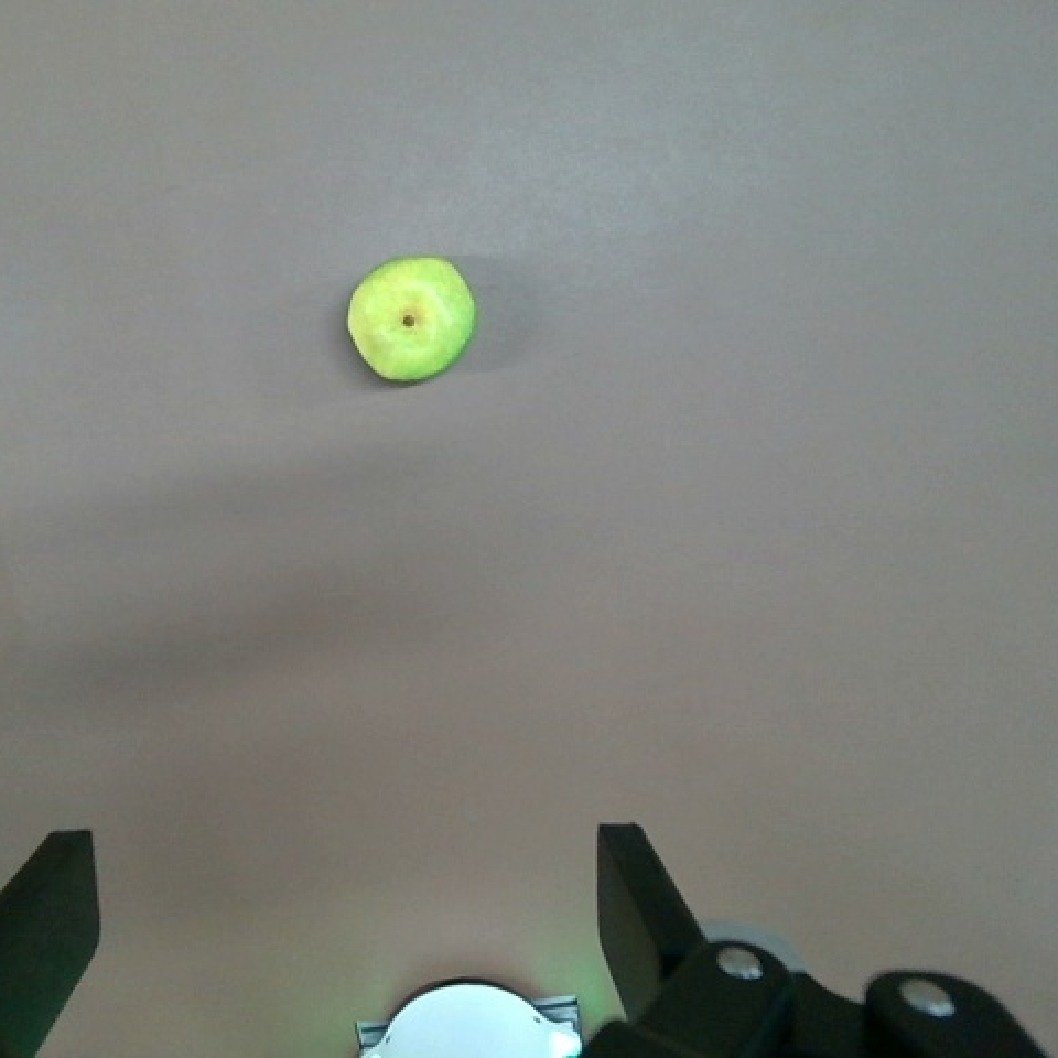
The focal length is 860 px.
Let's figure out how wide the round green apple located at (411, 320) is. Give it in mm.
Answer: 76 mm.
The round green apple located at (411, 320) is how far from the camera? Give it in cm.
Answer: 51.3 cm.
